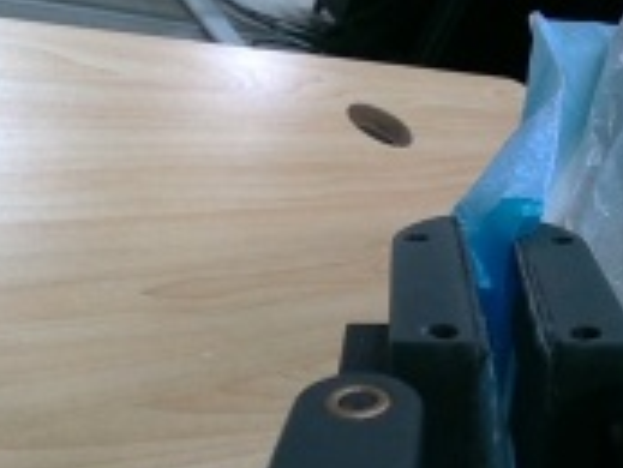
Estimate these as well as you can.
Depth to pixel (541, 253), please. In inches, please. About 3.9 inches
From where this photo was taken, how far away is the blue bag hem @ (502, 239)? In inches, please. About 4.3 inches
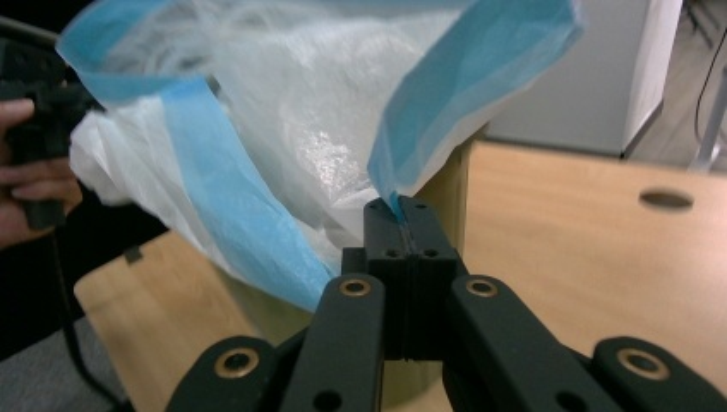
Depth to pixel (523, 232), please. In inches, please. About 16.6 inches
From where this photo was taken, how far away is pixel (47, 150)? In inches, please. About 11.4 inches
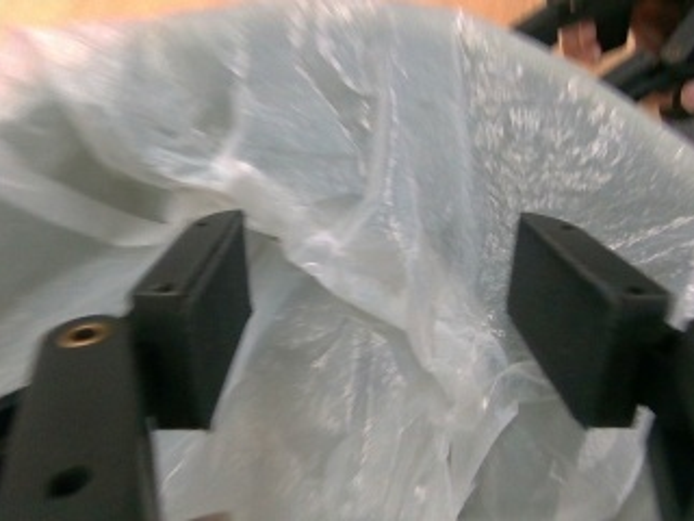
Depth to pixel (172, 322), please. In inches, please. About 3.0 inches
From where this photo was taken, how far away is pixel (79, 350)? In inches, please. About 2.8 inches
